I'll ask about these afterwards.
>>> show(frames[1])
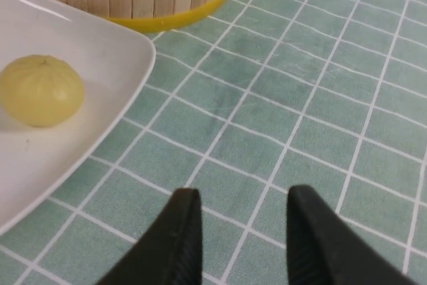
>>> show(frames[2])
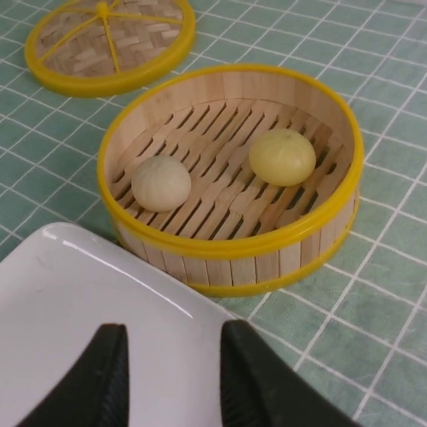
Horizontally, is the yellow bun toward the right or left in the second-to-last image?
left

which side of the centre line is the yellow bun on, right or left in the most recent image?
right

